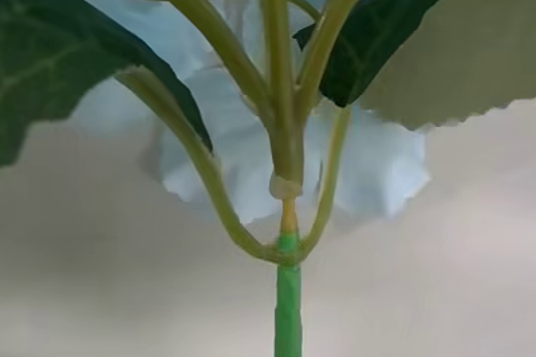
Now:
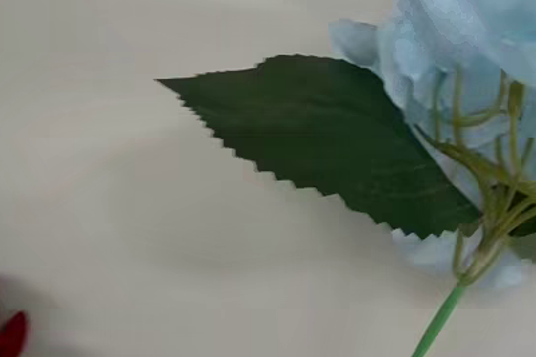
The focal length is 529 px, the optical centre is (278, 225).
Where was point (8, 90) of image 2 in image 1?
out of view
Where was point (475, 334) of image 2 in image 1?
out of view
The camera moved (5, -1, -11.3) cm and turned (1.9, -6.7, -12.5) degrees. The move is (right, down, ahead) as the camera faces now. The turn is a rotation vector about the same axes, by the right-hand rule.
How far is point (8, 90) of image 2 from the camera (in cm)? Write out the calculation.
In image 1: out of view, so can't triangulate
Depth by eye ≈ 23.7 cm
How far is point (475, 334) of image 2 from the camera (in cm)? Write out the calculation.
In image 1: out of view, so can't triangulate
Depth by eye ≈ 23.8 cm
